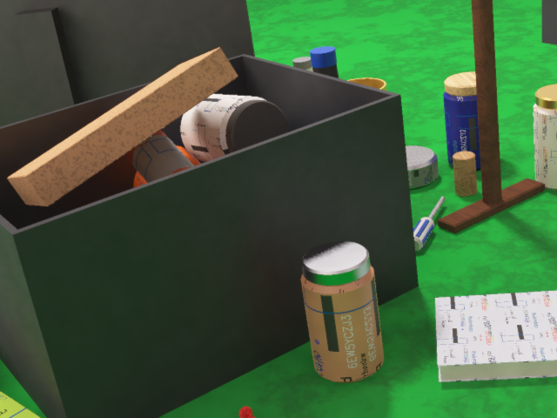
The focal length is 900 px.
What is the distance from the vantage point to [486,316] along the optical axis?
878mm

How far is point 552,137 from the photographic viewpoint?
1.121 metres

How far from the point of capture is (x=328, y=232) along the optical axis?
0.894 m

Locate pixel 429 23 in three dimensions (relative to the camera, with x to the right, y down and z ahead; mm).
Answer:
(346, -425, 2060)

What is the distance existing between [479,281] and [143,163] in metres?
0.382

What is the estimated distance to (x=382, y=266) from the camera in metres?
0.948

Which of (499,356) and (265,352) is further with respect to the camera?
(265,352)

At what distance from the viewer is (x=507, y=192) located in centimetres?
114.6

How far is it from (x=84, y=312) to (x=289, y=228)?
0.210 m

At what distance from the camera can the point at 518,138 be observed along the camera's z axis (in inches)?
52.79

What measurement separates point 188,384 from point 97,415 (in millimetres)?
89

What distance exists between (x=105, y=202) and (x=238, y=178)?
0.415 ft

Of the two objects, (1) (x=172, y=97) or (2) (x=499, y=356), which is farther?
(1) (x=172, y=97)

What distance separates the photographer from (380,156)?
905 millimetres

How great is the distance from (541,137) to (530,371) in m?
0.416

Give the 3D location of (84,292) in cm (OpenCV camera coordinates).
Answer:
(-16.2, 6.9, 76.3)

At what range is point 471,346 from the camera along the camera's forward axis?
0.836 m

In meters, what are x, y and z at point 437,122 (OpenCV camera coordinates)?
(0.256, -0.140, 1.453)

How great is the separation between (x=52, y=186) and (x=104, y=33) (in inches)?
19.78

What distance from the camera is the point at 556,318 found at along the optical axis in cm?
85.7
